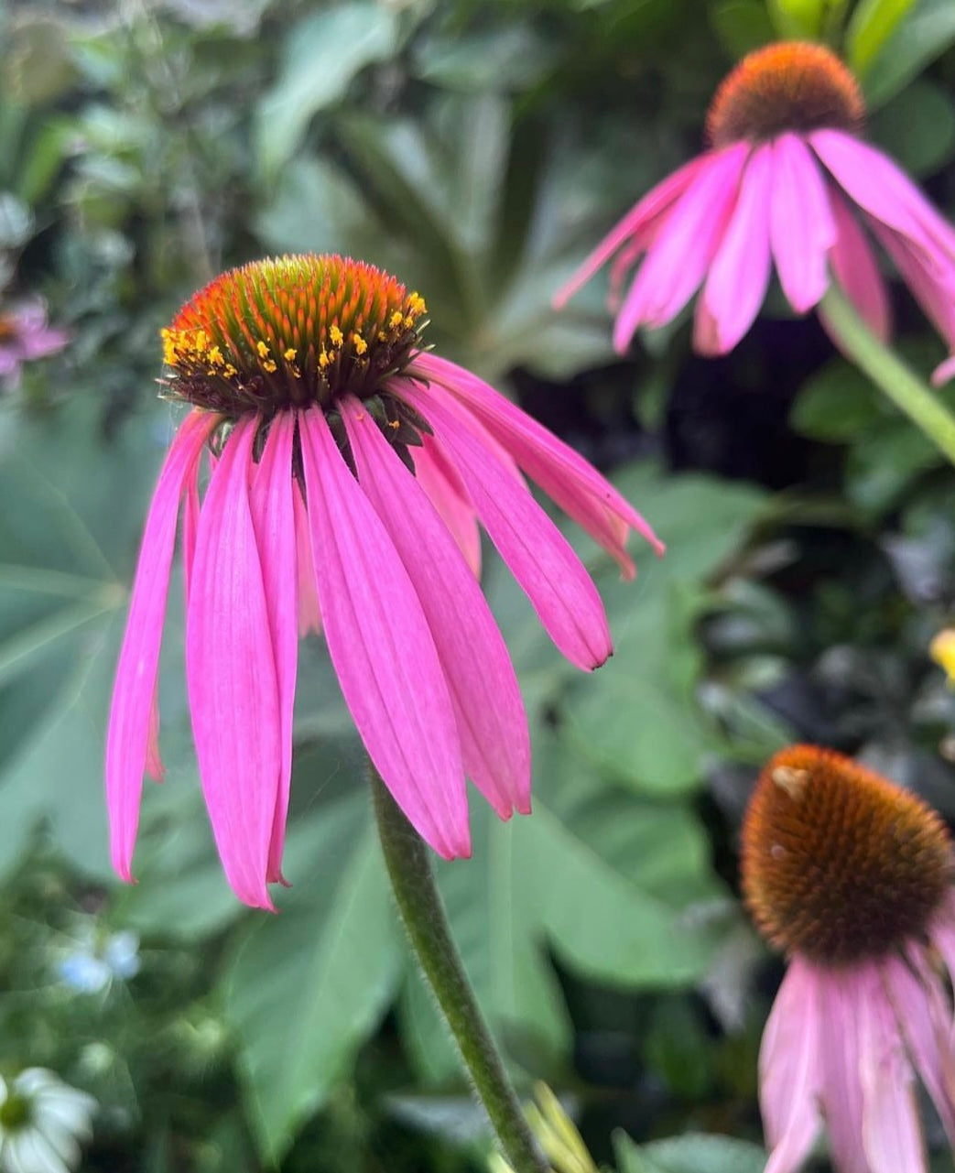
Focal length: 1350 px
Could you tell me whether the drooping pink petal at pixel [234, 675] would fit into a gap 0.02 m wide?
[A] No
[B] Yes
[B]

real length of the drooping pink petal at pixel [234, 675]?
[A] 0.050 m
[B] 0.095 m
[C] 0.026 m
[A]

Measure the width of the echinacea flower at pixel [345, 556] from the image.
[A] 0.046 m
[B] 0.072 m
[B]

From where this photo was taken, how far away is the echinacea flower at pixel [345, 556]?
[A] 0.147 m
[B] 0.291 m
[A]

